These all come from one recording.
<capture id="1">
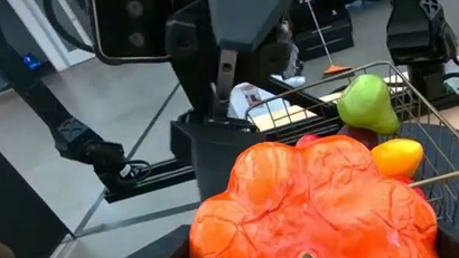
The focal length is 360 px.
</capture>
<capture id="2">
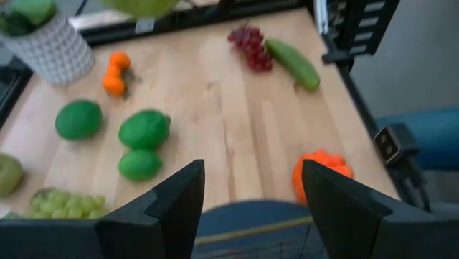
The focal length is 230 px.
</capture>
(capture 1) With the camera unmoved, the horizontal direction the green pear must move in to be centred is left.
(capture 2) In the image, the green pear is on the left.
